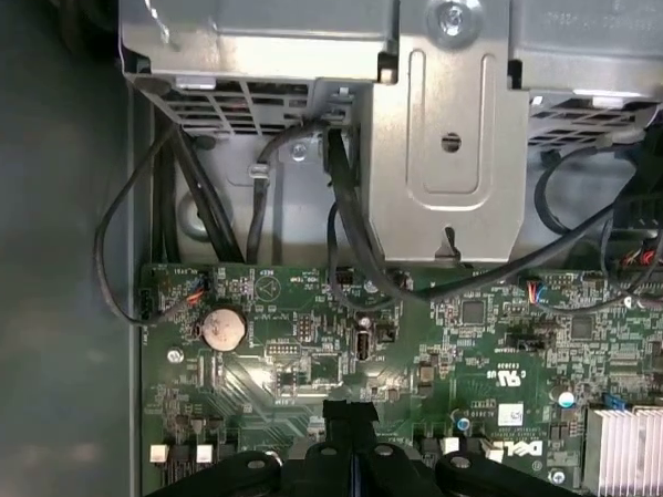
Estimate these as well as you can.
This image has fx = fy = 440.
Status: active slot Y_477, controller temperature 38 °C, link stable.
Query: Can you tell me which is farther away, the finned heatsink at (x=630, y=448) or pixel (x=482, y=197)?
Result: The finned heatsink at (x=630, y=448).
Query: Find the distance between the metal drive cage at (x=446, y=125) and the camera. Answer in meters. No need to be exact.
Result: 0.13 metres.
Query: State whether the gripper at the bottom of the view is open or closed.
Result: closed
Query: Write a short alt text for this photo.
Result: Robot gripper above a green circuit board
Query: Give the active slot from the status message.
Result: Y_477
Query: distance from camera to pixel (x=449, y=410), in meters? No need to be exact.
Result: 0.23 metres.
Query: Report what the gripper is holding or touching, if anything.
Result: The gripper does not appear to be holding anything.
